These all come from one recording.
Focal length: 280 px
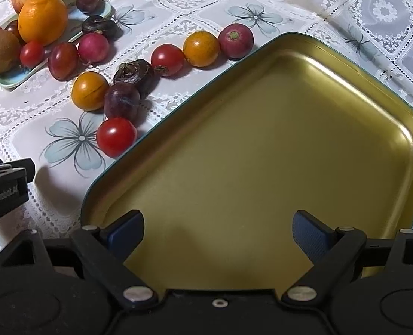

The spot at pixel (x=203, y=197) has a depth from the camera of 0.212 m.
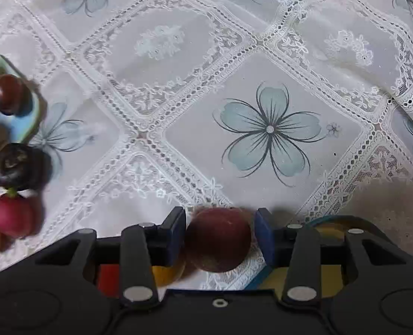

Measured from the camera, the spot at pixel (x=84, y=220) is 0.184 m away.
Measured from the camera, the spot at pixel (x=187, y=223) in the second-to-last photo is 0.201 m away.
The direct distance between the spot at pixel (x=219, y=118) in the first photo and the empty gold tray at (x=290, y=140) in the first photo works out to 0.068 m.
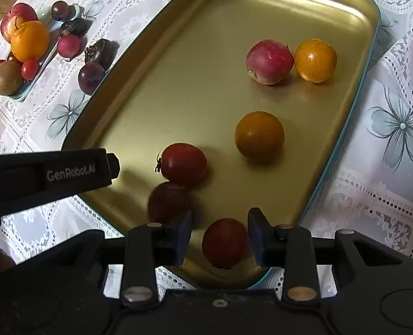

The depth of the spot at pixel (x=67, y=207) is 0.248 m.
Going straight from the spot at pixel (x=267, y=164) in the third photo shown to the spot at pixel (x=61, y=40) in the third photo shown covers 0.318 m.
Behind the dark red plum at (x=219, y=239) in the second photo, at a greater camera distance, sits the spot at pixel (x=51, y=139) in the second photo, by 0.073 m.
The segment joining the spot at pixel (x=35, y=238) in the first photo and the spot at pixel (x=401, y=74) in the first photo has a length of 0.480 m.
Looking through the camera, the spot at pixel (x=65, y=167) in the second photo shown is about 0.197 m away.
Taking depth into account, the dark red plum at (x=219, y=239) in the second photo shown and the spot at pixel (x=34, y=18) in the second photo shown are 0.301 m apart.
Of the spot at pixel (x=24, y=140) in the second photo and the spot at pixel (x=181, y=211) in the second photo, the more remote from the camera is the spot at pixel (x=24, y=140) in the second photo.
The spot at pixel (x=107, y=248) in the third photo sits 0.089 m from the camera.
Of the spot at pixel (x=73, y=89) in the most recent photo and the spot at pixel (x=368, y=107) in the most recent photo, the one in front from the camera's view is the spot at pixel (x=368, y=107) in the most recent photo.
